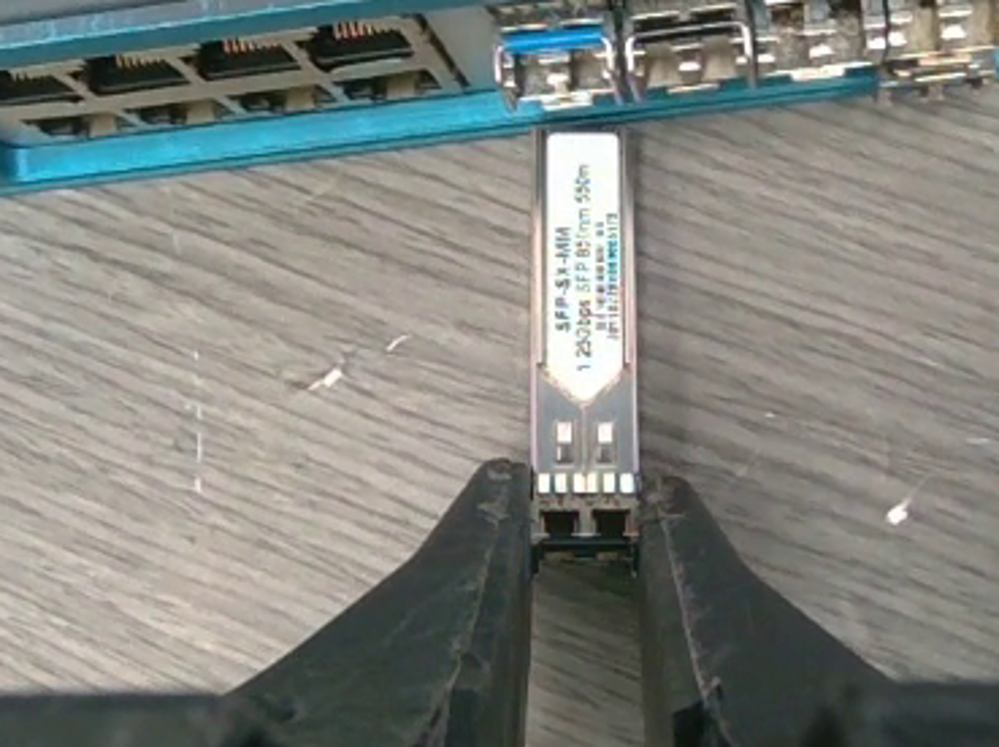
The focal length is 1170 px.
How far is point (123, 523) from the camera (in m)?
0.16
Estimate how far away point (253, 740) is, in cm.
3.9
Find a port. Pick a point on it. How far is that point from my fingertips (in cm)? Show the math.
Where the fingertips would meet: at (587, 502), depth ≈ 14.9 cm
Port: at (686, 23), depth ≈ 12.8 cm
Ahead = object depth − fingertip depth = 12.8 − 14.9 = -2.1 cm
Right of the fingertips ≈ 1.1 cm
Down from the fingertips ≈ -5.5 cm
Total distance = √(ahead² + right² + down²) = √((-2.1)² + 1.1² + (-5.5)²) = 6.0 cm
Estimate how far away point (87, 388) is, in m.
0.16
